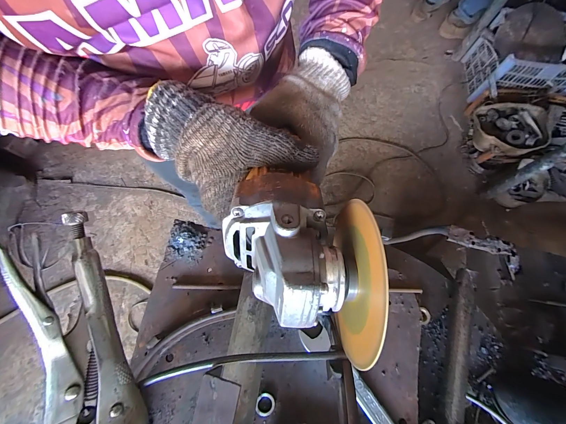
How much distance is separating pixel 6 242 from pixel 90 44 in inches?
54.39

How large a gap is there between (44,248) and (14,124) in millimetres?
1203

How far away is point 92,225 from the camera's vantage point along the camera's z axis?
1.162m

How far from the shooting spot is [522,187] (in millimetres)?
1135

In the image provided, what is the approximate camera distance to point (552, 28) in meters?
1.268

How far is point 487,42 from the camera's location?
1.250 meters

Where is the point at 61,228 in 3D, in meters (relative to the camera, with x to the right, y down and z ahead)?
(-0.987, 0.075, 1.169)

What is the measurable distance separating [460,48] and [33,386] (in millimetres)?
2454

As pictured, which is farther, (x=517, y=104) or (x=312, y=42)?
(x=517, y=104)

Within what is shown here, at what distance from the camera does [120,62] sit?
242mm

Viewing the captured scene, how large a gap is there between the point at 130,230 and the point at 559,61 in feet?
7.185

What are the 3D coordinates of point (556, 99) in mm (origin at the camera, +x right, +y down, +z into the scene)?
(1282, -529, 1229)

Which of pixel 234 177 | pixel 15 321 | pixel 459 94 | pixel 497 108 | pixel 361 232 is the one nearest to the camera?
pixel 361 232

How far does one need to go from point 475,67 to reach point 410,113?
15.38 inches

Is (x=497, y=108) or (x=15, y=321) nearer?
(x=15, y=321)

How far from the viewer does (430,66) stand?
1.449 m

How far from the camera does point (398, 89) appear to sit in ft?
4.649

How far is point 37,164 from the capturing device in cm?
127.2

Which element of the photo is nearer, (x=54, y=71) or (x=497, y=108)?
(x=54, y=71)

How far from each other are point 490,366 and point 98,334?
375mm

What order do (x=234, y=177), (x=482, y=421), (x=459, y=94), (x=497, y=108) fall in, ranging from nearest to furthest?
(x=234, y=177), (x=482, y=421), (x=497, y=108), (x=459, y=94)

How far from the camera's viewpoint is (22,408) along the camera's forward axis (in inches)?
37.38

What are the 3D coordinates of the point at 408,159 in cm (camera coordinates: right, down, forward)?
(61.4, -25.5, 128.0)
